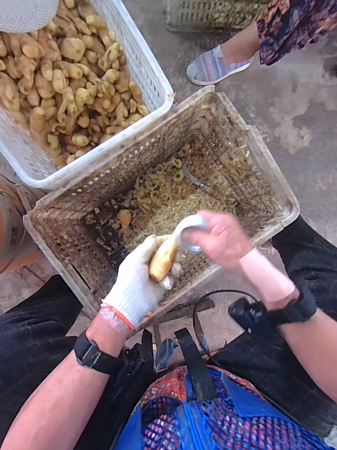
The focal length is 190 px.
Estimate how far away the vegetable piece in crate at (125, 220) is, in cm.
65.3
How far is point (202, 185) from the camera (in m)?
0.639
